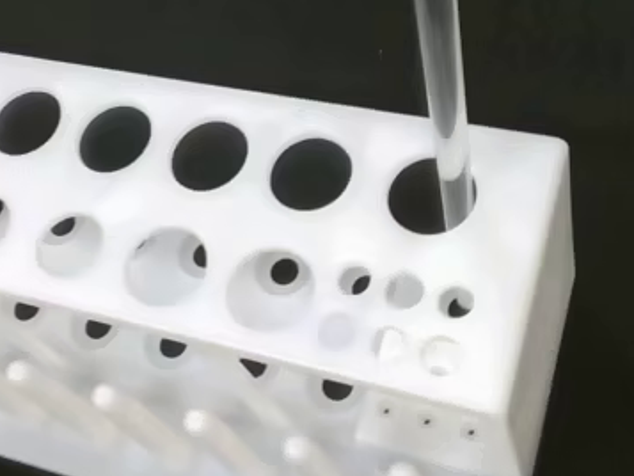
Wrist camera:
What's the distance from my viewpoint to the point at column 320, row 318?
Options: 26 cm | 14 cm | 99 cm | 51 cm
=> 26 cm
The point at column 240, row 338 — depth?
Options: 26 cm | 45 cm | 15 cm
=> 26 cm
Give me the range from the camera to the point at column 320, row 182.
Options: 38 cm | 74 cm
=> 38 cm
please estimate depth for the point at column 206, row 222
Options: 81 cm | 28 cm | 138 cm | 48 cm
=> 28 cm
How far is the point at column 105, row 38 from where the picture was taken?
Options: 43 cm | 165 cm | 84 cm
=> 43 cm
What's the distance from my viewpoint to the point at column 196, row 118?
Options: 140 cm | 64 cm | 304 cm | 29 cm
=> 29 cm
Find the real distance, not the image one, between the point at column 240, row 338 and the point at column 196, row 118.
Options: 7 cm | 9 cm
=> 7 cm
